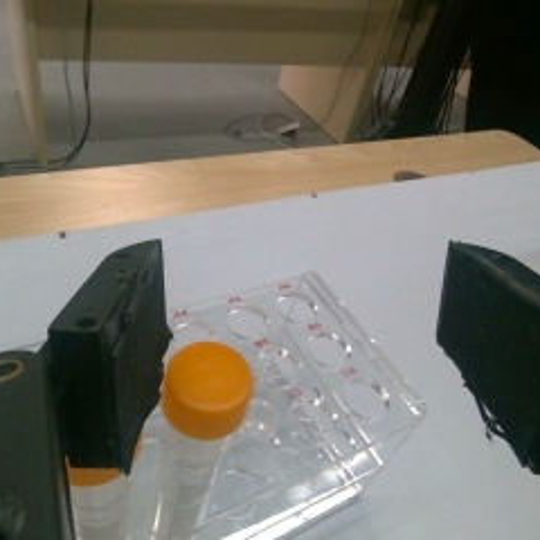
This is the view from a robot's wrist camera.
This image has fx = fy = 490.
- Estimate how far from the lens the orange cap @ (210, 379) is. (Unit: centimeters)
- Around 11.1 centimeters.
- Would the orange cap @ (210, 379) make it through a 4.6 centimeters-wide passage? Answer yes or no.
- Yes.
